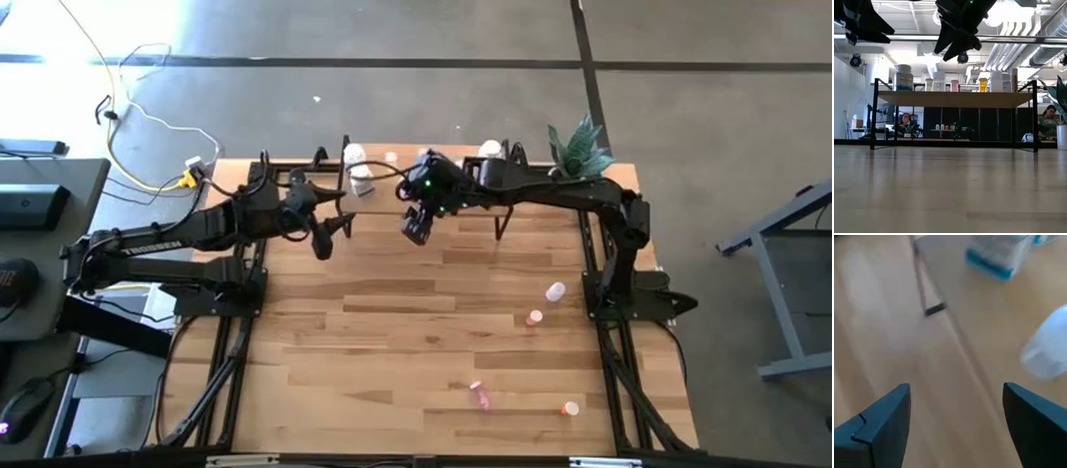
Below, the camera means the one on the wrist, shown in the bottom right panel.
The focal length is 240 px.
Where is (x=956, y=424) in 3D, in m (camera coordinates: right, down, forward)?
(0.007, 0.097, 0.320)

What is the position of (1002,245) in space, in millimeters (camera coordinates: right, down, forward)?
(39, -81, 183)

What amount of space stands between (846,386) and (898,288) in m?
0.178

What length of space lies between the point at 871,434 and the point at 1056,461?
5.2 centimetres

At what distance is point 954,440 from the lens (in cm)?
31.3

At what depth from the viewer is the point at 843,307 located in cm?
37.7

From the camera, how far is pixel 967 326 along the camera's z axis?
20.6 cm

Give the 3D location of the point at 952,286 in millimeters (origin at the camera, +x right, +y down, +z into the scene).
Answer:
(1, -59, 219)

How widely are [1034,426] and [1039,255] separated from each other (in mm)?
198

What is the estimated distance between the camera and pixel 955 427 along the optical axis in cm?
31.8

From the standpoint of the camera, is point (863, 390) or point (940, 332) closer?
point (863, 390)

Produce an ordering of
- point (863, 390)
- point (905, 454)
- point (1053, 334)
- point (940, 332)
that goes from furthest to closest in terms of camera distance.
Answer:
point (940, 332)
point (863, 390)
point (905, 454)
point (1053, 334)

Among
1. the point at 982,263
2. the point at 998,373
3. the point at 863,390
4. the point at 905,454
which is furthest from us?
the point at 863,390

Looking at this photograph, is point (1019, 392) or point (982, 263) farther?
point (982, 263)

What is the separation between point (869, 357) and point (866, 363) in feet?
0.034

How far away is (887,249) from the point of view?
16.43 inches

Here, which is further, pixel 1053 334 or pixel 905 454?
pixel 905 454

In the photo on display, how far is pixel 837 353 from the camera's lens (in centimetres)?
35.0

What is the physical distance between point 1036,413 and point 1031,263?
186 millimetres

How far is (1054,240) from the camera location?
23.6 centimetres

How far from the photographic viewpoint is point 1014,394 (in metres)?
0.094

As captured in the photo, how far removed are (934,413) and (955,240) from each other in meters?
0.214

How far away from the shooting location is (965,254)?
0.225 m
